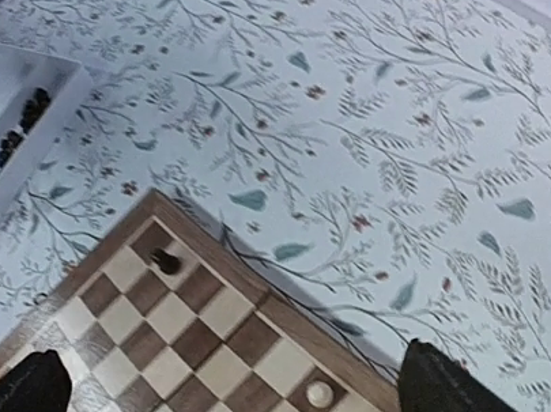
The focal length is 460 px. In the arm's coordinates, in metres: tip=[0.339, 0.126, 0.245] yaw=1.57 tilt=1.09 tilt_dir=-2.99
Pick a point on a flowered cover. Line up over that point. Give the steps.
Flowered cover: at (404, 152)
Going straight down, the gripper lands at: (321, 409)
Offset right in the picture ≈ 0.090 m
Offset up in the picture ≈ 0.197 m
Picture right, in the arm's axes = (cos(yaw), sin(yaw)) = (cos(1.57), sin(1.57)) = (0.001, 1.000)
Picture up, in the arm's axes = (-sin(yaw), cos(yaw)) = (-1.000, 0.001)
Move = offset right × picture right + offset up × picture up = 0.090 × (0.001, 1.000) + 0.197 × (-1.000, 0.001) = (-0.197, 0.090) m
Goal = tip + move = (0.339, 0.126) + (-0.197, 0.090) = (0.142, 0.216) m
Distance to move = √((-0.197)² + 0.090²) = 0.217 m
Lined up before the move (within 0.02 m)? 0.217 ≥ 0.02, so no
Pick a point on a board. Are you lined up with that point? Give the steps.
Board: at (184, 361)
Going straight down, the gripper lands at: (321, 409)
Offset right in the picture ≈ -0.094 m
Offset up in the picture ≈ 0.040 m
Picture right, in the arm's axes = (cos(yaw), sin(yaw)) = (cos(1.57), sin(1.57)) = (0.001, 1.000)
Picture up, in the arm's axes = (-sin(yaw), cos(yaw)) = (-1.000, 0.001)
Move = offset right × picture right + offset up × picture up = -0.094 × (0.001, 1.000) + 0.040 × (-1.000, 0.001) = (-0.040, -0.094) m
Goal = tip + move = (0.339, 0.126) + (-0.040, -0.094) = (0.299, 0.032) m
Distance to move = √((-0.040)² + (-0.094)²) = 0.102 m
Lined up (within 0.02 m)? 0.102 ≥ 0.02, so no
